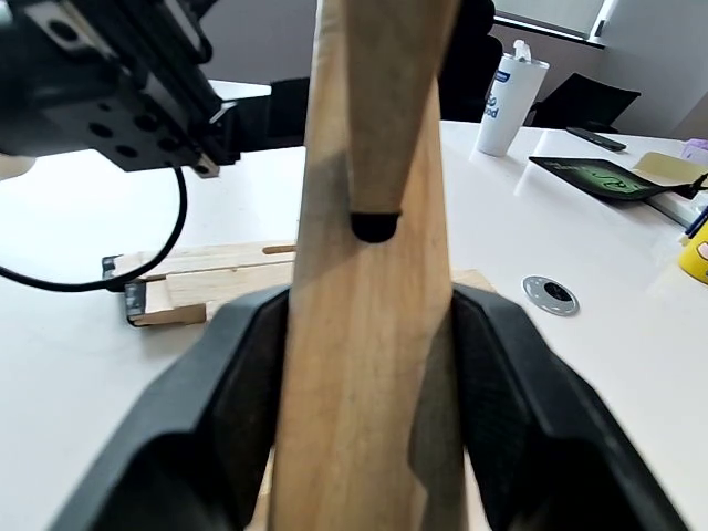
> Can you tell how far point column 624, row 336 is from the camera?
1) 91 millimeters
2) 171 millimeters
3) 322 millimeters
3) 322 millimeters
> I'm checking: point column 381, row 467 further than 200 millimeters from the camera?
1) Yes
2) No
2) No
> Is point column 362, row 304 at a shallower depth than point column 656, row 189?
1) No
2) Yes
2) Yes
